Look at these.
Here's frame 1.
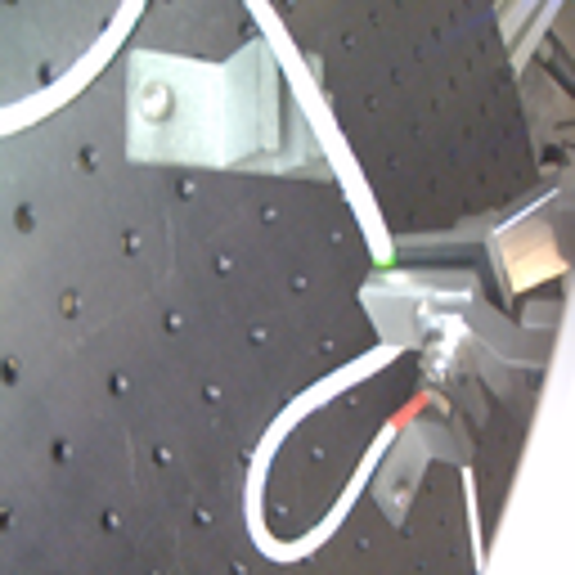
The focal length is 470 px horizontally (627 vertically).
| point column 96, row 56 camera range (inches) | 5.3 |
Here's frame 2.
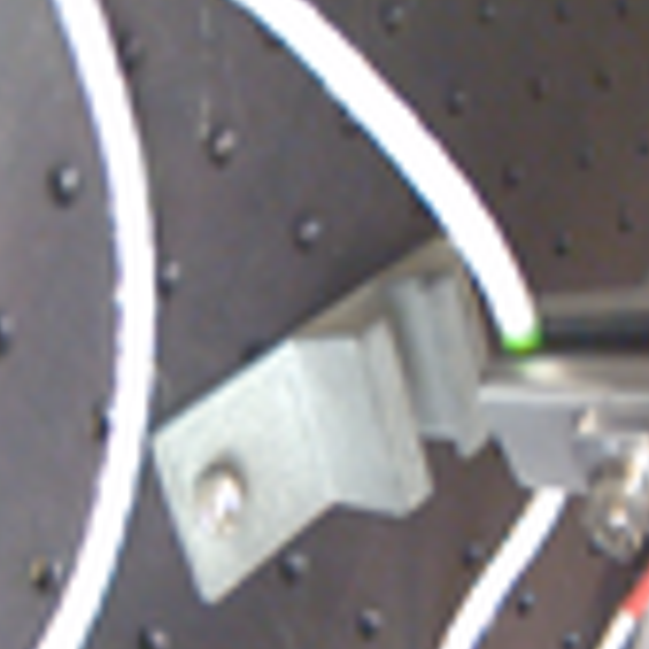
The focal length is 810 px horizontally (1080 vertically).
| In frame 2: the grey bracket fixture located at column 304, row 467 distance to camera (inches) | 6.8 |
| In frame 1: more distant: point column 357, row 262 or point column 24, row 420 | point column 357, row 262 |
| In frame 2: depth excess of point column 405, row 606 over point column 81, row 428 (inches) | 1.7 |
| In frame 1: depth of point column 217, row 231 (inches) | 6.6 |
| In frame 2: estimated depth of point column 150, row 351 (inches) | 6.1 |
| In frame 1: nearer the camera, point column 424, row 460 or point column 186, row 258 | point column 186, row 258 |
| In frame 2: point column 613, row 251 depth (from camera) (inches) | 9.5 |
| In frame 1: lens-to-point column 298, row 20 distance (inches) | 7.4 |
